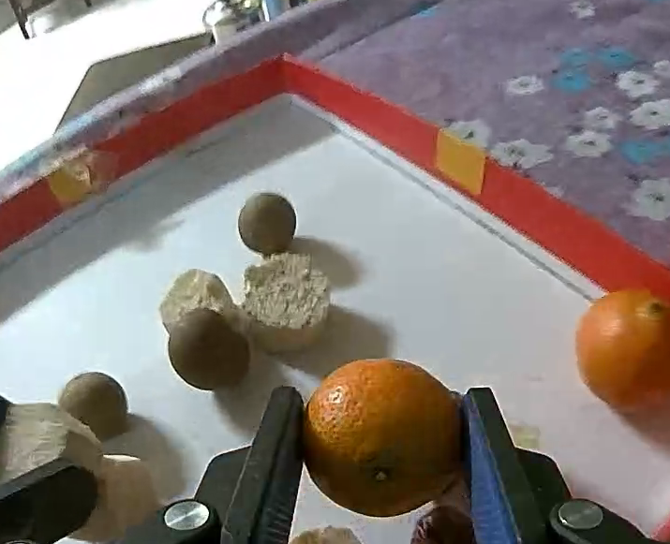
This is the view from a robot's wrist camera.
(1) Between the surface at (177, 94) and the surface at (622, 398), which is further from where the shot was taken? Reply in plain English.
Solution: The more distant is the surface at (177, 94).
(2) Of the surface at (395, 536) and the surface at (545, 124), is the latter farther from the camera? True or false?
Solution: True
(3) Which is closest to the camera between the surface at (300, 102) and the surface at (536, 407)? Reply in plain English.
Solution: The surface at (536, 407), it seems.
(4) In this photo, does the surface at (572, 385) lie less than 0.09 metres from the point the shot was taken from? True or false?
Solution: False
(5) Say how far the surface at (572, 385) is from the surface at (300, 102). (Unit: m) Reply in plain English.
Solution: About 0.193 metres.
